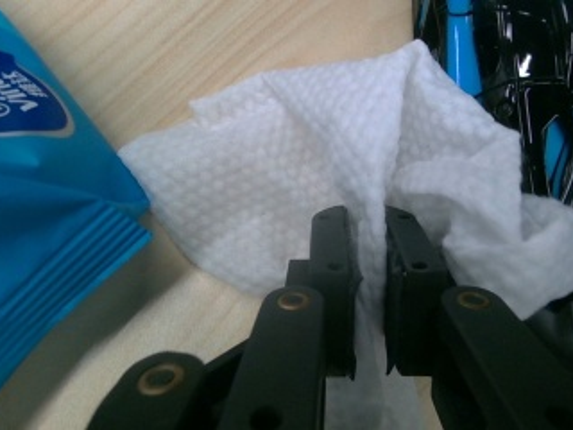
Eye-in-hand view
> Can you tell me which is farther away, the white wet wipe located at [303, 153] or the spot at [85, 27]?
The spot at [85, 27], it's more distant.
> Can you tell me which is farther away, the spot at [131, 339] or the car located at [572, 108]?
The spot at [131, 339], it's more distant.
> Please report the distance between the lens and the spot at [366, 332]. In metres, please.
Its depth is about 0.084 metres.
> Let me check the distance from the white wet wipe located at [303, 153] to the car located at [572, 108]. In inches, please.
About 2.6 inches, straight-line.
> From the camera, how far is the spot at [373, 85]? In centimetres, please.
About 8.6 centimetres.
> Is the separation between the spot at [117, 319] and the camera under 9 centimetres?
Nope.
